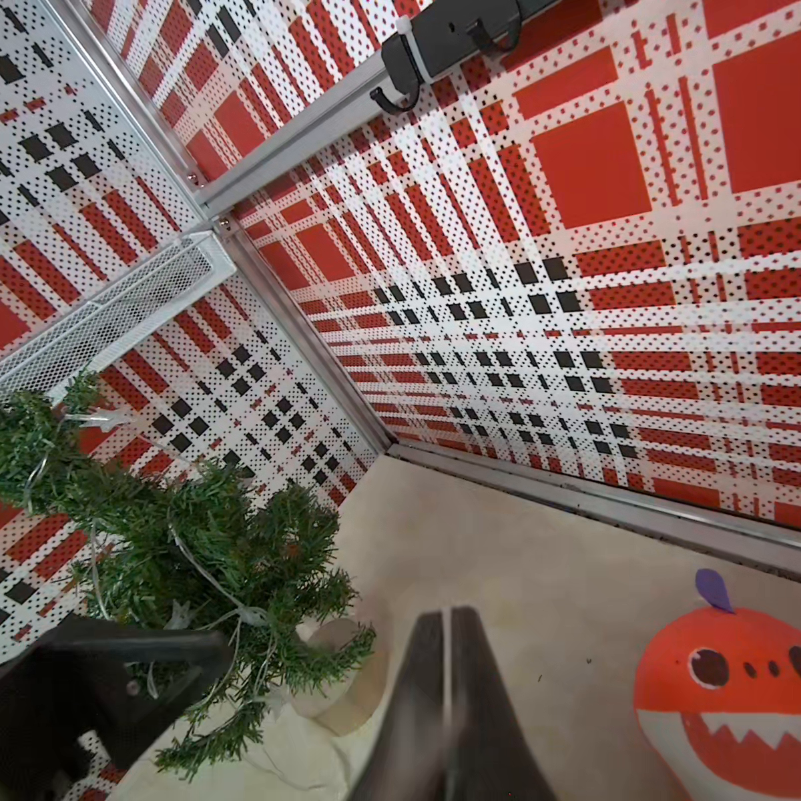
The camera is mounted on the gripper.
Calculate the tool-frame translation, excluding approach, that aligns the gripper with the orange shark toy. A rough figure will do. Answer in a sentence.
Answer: Go 7 inches to the right and 7 inches down.
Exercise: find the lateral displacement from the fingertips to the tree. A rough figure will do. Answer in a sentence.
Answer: That's 7 inches to the left.
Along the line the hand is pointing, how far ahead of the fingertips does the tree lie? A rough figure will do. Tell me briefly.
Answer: 8 inches forward.
